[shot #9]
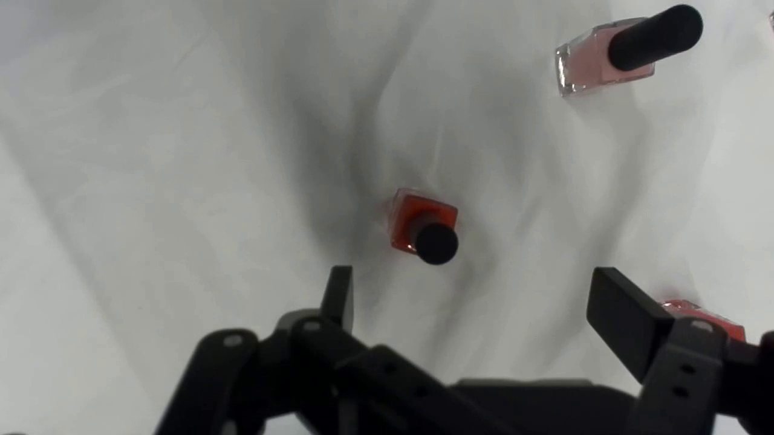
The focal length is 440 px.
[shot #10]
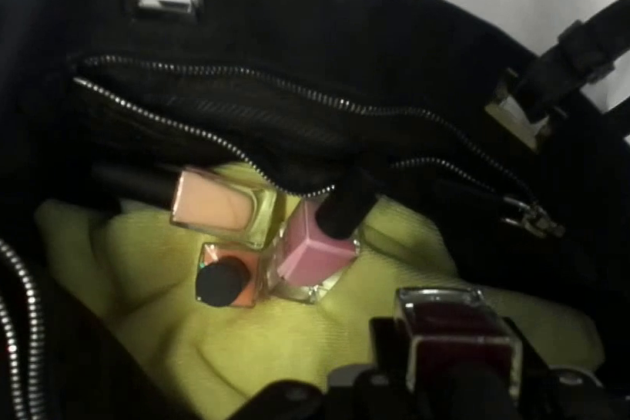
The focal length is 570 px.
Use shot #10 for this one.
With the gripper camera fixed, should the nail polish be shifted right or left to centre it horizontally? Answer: right
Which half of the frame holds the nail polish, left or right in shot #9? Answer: right
